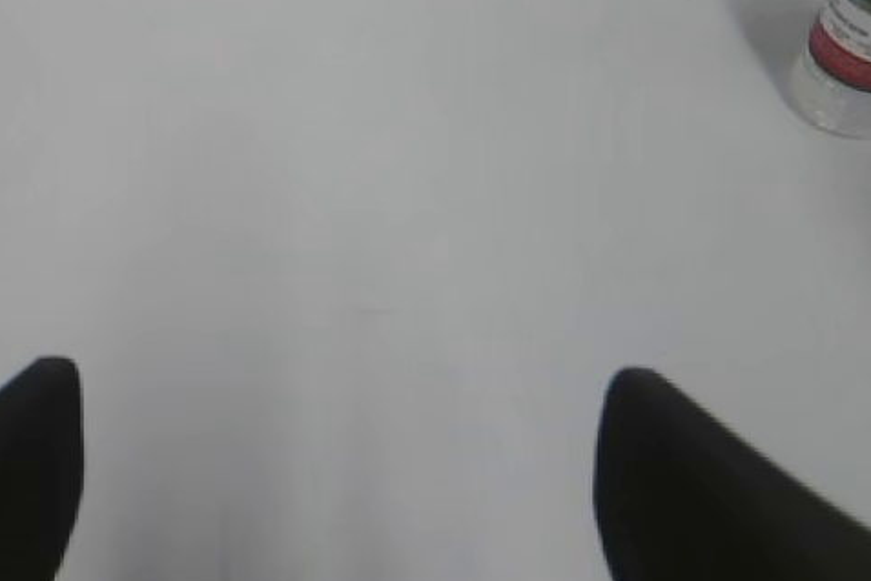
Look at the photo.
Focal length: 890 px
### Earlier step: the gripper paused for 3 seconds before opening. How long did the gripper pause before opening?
3 seconds

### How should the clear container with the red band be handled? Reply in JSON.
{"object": "clear container with red band", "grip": "gently around the sides", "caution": "avoid squeezing hard or tipping it"}

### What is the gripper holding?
Nothing; the jaws look empty.

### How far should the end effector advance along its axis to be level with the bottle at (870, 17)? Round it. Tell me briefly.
About 0.31 metres along the axis.

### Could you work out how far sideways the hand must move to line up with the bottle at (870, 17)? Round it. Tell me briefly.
Approximately 0.24 metres to the right.

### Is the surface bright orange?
No, it's plain pale grey or white.

